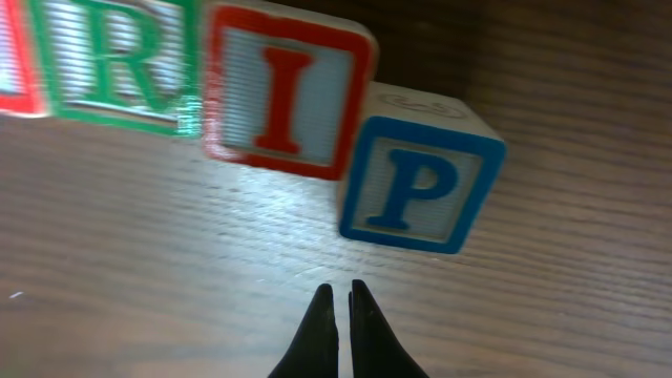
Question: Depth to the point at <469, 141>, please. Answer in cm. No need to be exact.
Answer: 7 centimeters

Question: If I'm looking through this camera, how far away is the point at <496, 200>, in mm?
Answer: 107 millimeters

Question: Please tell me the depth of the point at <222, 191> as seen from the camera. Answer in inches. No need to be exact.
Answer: 4 inches

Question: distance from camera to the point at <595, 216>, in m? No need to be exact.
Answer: 0.11 meters

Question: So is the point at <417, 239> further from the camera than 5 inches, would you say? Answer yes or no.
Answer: No

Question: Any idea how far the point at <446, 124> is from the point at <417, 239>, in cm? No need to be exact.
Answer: 3 centimeters

